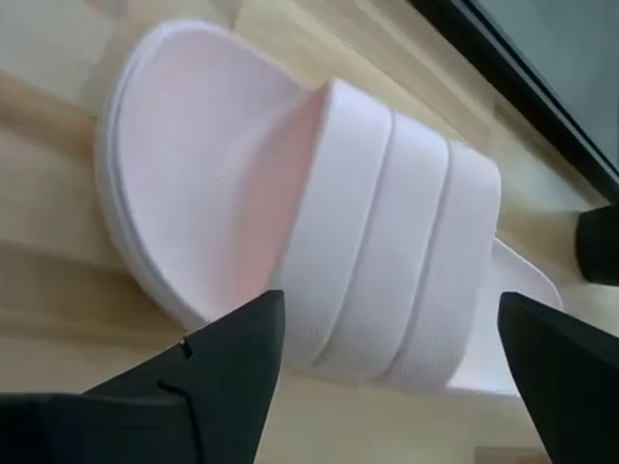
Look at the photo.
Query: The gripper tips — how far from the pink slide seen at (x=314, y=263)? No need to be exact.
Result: 3 cm
